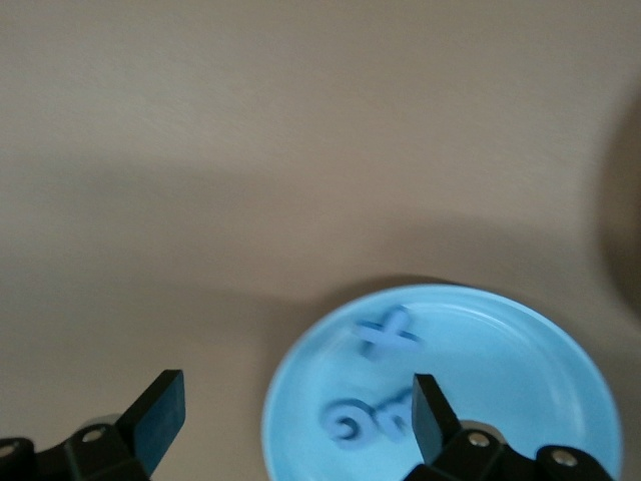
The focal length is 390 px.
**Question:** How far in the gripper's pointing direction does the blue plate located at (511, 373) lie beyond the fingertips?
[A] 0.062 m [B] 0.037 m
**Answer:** A

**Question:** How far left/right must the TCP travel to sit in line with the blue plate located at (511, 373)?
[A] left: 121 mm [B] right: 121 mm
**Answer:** B

